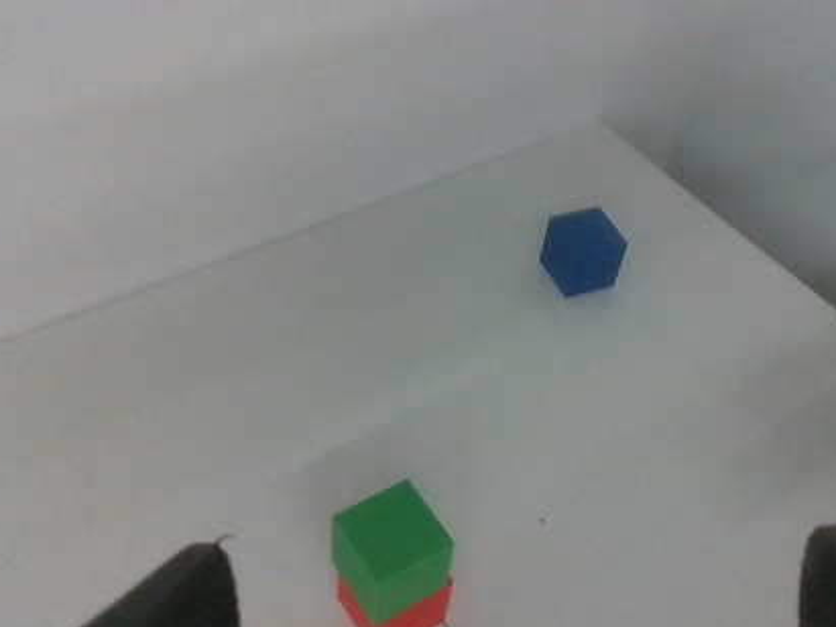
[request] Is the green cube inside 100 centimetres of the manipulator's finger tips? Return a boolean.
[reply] True
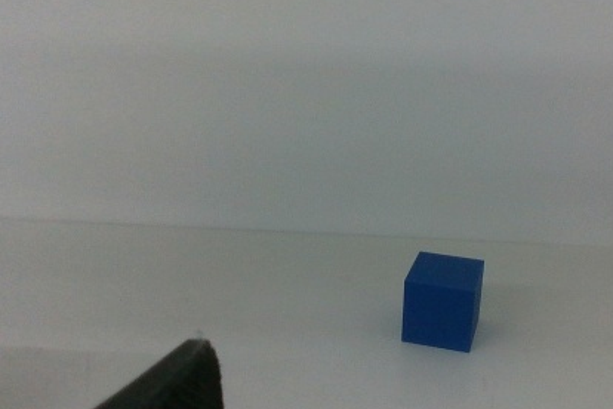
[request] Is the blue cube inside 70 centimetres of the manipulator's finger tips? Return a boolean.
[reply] True
